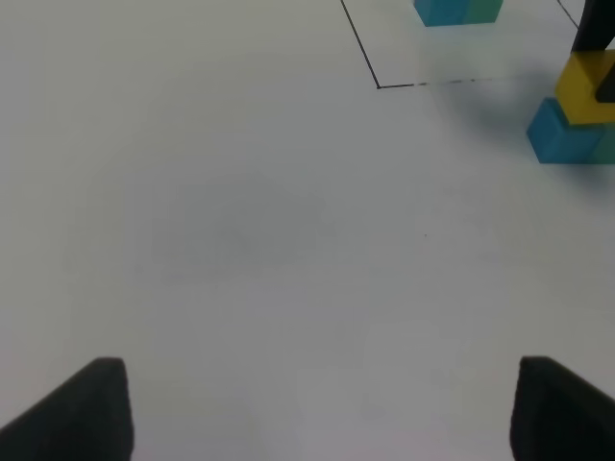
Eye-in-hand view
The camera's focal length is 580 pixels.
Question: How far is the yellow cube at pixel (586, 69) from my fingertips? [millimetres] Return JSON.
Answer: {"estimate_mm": 409}

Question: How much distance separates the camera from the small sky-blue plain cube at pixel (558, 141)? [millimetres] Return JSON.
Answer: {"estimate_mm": 486}

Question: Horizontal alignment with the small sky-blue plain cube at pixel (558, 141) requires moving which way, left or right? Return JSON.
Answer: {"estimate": "right"}

